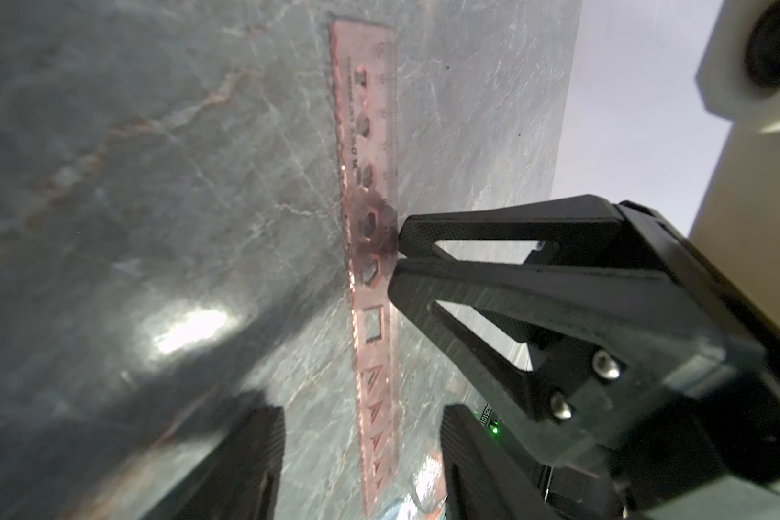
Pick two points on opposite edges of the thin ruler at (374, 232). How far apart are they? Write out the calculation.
Real size ~ 20.9 cm
Opposite edges: (362, 23), (390, 483)
Size in the image = sqrt((390 - 362)**2 + (483 - 23)**2) = 461 px
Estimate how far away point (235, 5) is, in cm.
6.6
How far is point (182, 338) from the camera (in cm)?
7.1
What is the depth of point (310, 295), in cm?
10.1
